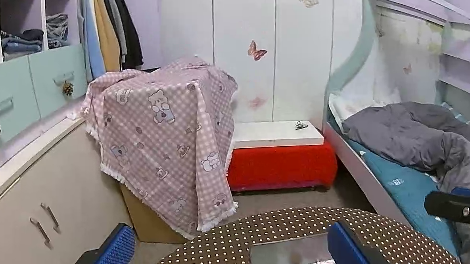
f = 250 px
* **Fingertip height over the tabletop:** 8 inches.
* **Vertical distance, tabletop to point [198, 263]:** 0 inches.
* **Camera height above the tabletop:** 12 inches.
